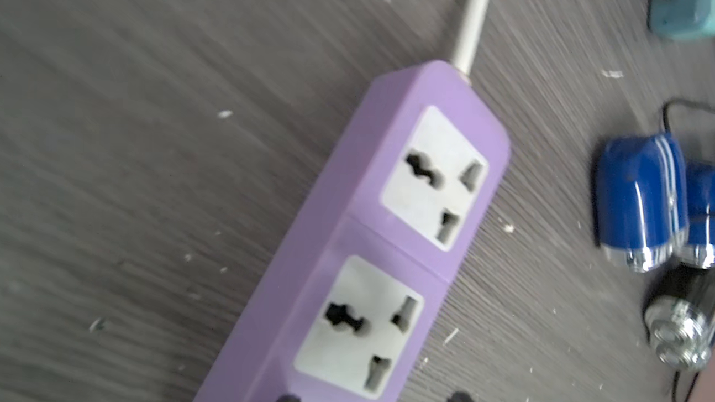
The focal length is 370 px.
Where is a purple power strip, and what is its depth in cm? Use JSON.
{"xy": [345, 255], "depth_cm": 10.2}
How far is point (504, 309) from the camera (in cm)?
18.9
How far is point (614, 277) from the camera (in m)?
0.244
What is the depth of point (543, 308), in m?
0.206
